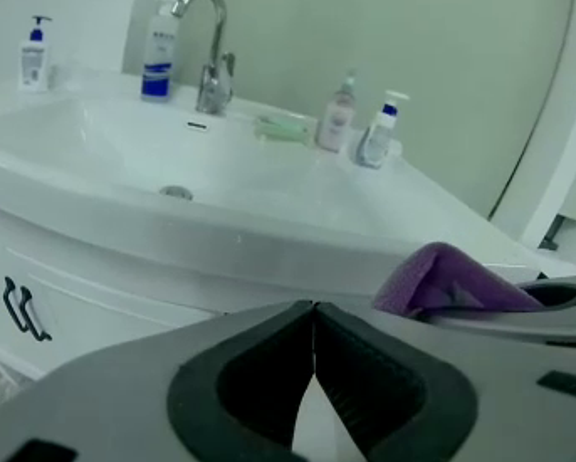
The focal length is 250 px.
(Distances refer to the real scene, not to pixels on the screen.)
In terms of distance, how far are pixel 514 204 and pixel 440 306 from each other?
49.79 inches

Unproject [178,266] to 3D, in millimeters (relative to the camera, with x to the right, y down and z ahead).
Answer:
(-84, 29, 193)

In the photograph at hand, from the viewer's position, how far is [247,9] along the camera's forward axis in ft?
1.847

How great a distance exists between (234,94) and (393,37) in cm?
55.2

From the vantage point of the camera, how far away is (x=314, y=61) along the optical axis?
25.94 inches

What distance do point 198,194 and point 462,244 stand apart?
0.449 m

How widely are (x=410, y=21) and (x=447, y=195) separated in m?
0.635

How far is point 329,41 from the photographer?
2.044 ft

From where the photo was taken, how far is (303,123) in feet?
1.720

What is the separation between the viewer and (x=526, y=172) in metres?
0.864

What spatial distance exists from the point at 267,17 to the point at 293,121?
39.0 centimetres

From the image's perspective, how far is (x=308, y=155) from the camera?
1.666 feet

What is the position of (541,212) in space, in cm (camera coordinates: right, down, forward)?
(112.7, -2.6, 83.0)

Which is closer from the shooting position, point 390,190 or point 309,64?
point 390,190

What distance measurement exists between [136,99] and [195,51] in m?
0.301

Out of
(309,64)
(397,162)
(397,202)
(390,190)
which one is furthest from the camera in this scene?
(309,64)

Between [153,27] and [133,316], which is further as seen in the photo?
[153,27]

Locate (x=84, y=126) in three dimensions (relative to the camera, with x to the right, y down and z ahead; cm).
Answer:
(-43.7, -19.8, 43.3)

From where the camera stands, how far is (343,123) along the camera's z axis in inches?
20.42

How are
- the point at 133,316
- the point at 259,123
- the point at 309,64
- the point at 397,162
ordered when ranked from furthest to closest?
the point at 309,64 > the point at 397,162 > the point at 259,123 > the point at 133,316

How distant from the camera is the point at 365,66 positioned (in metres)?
0.669

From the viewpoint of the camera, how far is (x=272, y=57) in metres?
0.650

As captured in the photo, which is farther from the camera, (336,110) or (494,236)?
(336,110)
